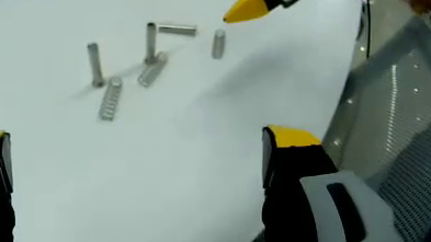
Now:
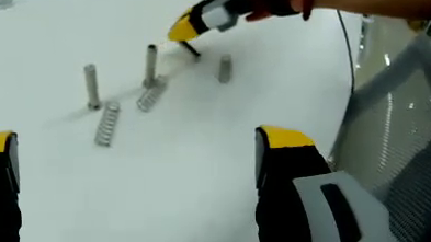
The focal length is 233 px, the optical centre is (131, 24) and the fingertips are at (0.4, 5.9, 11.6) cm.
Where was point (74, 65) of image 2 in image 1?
[77, 45]
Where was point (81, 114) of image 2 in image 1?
[86, 91]
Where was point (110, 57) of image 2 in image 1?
[112, 36]
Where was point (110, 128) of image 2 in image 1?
[113, 103]
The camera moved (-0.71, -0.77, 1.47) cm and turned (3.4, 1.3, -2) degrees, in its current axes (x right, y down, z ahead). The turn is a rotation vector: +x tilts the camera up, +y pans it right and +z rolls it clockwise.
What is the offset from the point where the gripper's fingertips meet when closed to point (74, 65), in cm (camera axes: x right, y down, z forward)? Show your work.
Match in image 1: (77, 45)
Lens distortion: small
Corrected for the turn = (77, 45) rotated by (-3.4, -1.3, 2) degrees = (70, 57)
Parallax in y = 57 - 65 = -8 px, too small to triangulate
Depth by eye ≈ 31.9 cm
Right of the camera ≈ -8.2 cm
Down from the camera ≈ 5.8 cm
Offset = (right, down, depth) - fingertips = (-8.2, 5.8, 31.9) - (0.4, 5.9, 11.6) = (-8.6, -0.1, 20.3) cm
Between the fingers? no
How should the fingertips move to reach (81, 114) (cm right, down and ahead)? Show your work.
Match in image 1: (86, 91)
Lens distortion: small
Corrected for the turn = (86, 91) rotated by (-3.4, -1.3, 2) degrees = (77, 105)
Parallax in y = 105 - 114 = -9 px, too small to triangulate
Depth by eye ≈ 24.3 cm
Right of the camera ≈ -5.6 cm
Down from the camera ≈ 10.2 cm
Offset = (right, down, depth) - fingertips = (-5.6, 10.2, 24.3) - (0.4, 5.9, 11.6) = (-6.0, 4.3, 12.7) cm
Between the fingers? no
